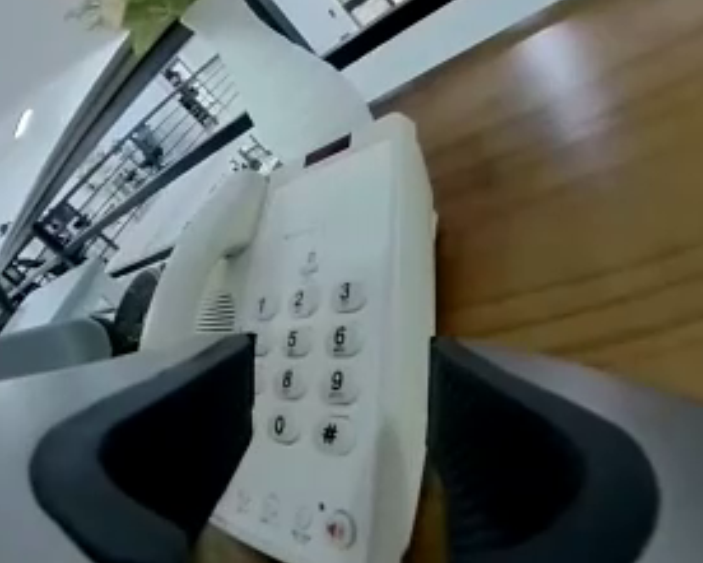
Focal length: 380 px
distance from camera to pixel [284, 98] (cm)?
30.9 cm
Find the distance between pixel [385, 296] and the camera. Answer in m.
0.206 m
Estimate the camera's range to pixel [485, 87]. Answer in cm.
35.7 cm
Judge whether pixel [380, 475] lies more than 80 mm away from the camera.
yes
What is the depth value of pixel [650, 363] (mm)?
154 mm
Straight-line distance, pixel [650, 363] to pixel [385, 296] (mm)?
130 mm
